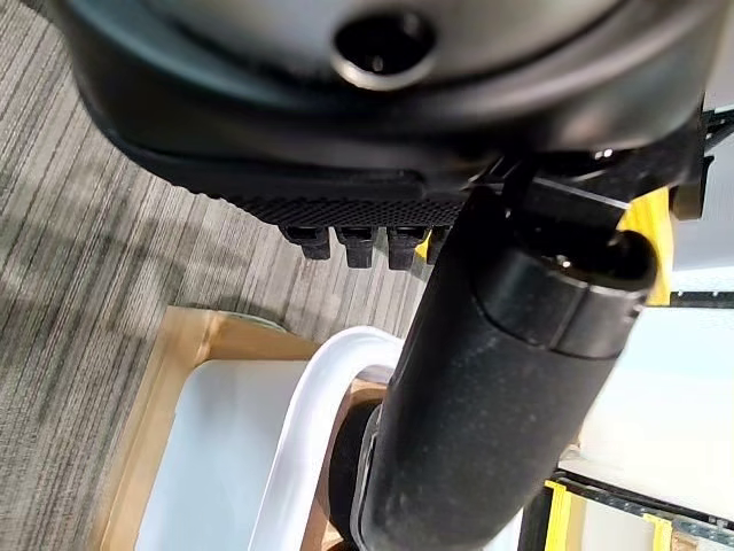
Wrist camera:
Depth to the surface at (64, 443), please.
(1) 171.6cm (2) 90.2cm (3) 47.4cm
(3)
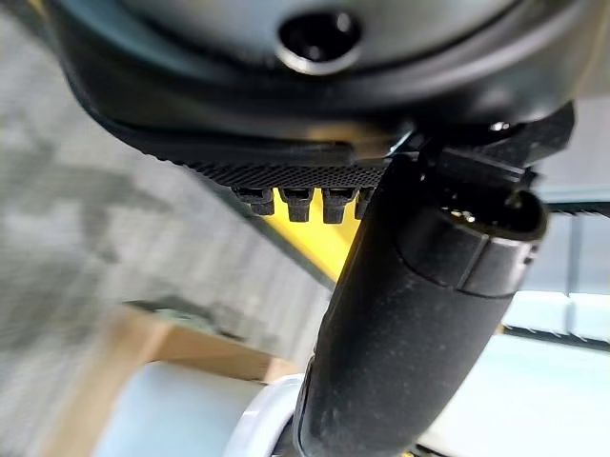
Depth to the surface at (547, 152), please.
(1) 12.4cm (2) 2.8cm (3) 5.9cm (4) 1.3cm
(3)
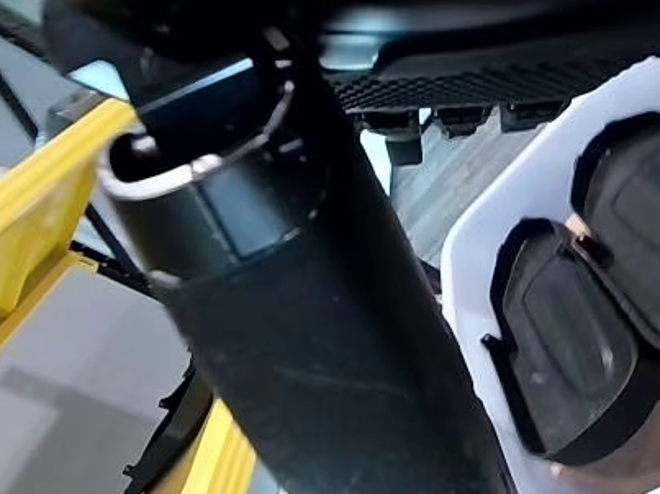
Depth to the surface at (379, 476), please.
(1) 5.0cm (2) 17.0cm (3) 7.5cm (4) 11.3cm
(3)
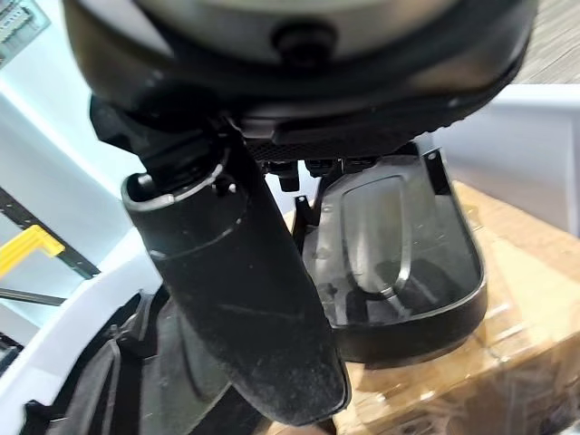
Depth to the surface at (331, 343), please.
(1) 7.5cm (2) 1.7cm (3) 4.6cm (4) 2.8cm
(1)
